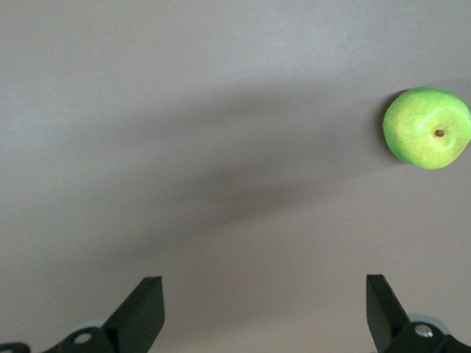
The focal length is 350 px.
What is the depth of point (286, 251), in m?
0.41
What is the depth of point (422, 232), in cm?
41.5
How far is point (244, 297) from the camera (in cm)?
42.4
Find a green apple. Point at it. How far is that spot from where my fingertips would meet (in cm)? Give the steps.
Where the fingertips would meet: at (264, 282), depth ≈ 16.4 cm
Green apple: at (426, 124), depth ≈ 31.8 cm
Ahead = object depth - fingertip depth = 31.8 - 16.4 = 15.4 cm
Right of the fingertips ≈ 13.9 cm
Down from the fingertips ≈ -8.9 cm
Total distance = sqrt(ahead^2 + right^2 + down^2) = sqrt(15.4^2 + 13.9^2 + (-8.9)^2) = 22.6 cm
